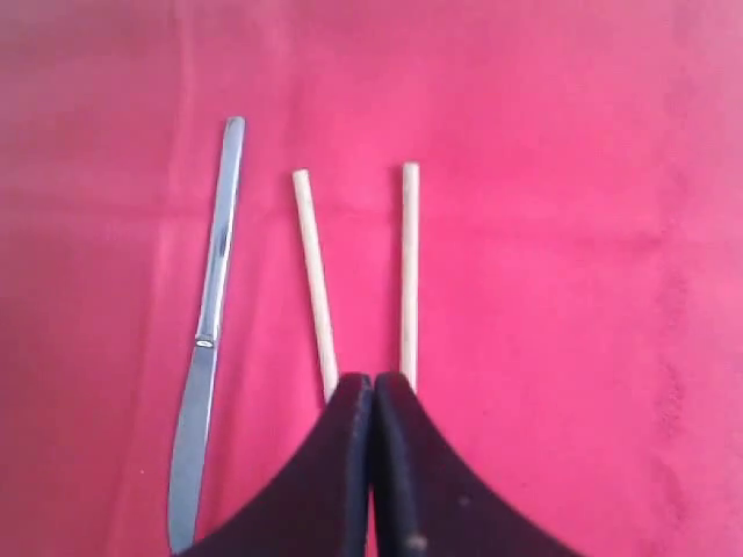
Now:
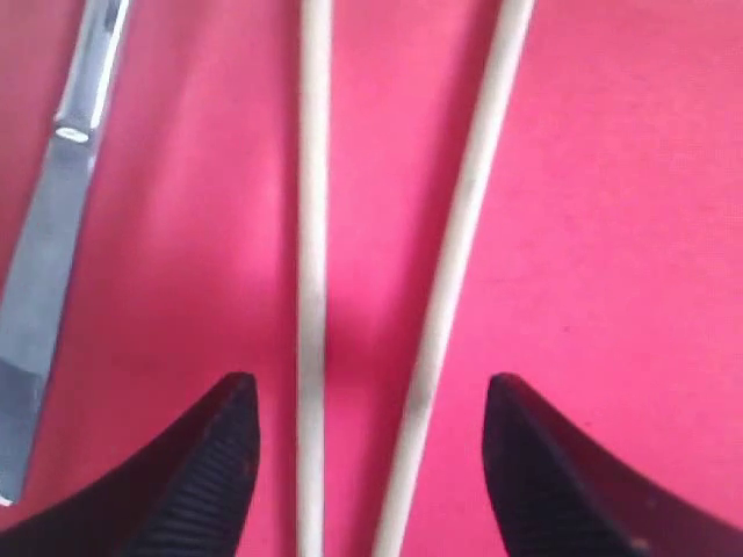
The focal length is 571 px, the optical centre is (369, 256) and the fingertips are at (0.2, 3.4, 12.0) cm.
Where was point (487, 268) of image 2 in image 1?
[428, 384]
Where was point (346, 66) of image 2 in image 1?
[333, 282]
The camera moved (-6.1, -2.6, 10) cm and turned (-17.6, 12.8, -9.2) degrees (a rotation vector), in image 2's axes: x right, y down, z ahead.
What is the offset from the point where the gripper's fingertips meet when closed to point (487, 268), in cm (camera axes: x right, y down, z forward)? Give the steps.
In image 1: (428, 384)
Lens distortion: small
Corrected for the turn = (428, 384) rotated by (17.6, -12.8, 9.2) degrees = (293, 204)
Parallax in x = 293 - 487 = -194 px
Pixels from centre = 293 - 369 = -76 px
Depth = (focal length * move right - pixels from centre * move ahead) / parallax = (571 * (-6.1) - (-76) * 10) / (-194) = (-3483.1 - (-760)) / (-194) = -2723.1 / (-194) = 14.0 cm
Right of the camera = (x - centre x) * depth / focal length = (487 - 369) * 14.0 / 571 = 2.9 cm
Down from the camera = (y - centre y) * depth / focal length = (268 - 256) * 14.0 / 571 = 0.3 cm
From the fingertips = (right, down, depth) - fingertips = (2.9, 0.3, 14.0) - (0.2, 3.4, 12.0) = (2.7, -3.1, 2.0) cm
Between the fingers? no
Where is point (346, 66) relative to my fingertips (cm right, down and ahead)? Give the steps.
In image 1: (333, 282)
Lens distortion: small
Corrected for the turn = (333, 282) rotated by (17.6, -12.8, 9.2) degrees = (207, 83)
Parallax in x = 207 - 346 = -139 px
Pixels from centre = 207 - 369 = -162 px
Depth = (focal length * move right - pixels from centre * move ahead) / parallax = (571 * (-6.1) - (-162) * 10) / (-139) = (-3483.1 - (-1620)) / (-139) = -1863.1 / (-139) = 13.4 cm
Right of the camera = (x - centre x) * depth / focal length = (346 - 369) * 13.4 / 571 = -0.5 cm
Down from the camera = (y - centre y) * depth / focal length = (66 - 256) * 13.4 / 571 = -4.5 cm
From the fingertips = (right, down, depth) - fingertips = (-0.5, -4.5, 13.4) - (0.2, 3.4, 12.0) = (-0.7, -7.9, 1.4) cm
Between the fingers? no
